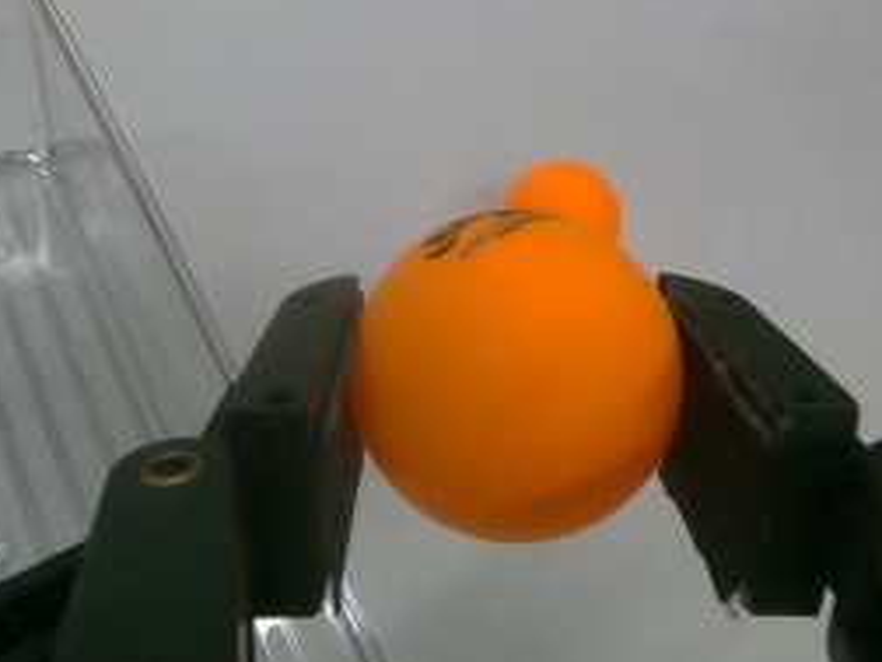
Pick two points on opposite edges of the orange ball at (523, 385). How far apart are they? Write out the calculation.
True size ≈ 3.4 cm
Opposite edges: (445, 227), (592, 522)
Size in pixels = √((592 - 445)² + (522 - 227)²) = 330 px
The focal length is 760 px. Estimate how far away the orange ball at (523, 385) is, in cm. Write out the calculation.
Distance = focal length × true size / size in pixels = 760 × 3.4 / 330 = 7.8 cm
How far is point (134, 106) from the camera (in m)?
0.265
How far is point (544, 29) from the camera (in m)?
0.356
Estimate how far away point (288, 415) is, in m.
0.068
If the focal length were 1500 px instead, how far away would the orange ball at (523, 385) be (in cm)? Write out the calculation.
Distance = focal length × true size / size in pixels = 1500 × 3.4 / 330 = 15.5 cm
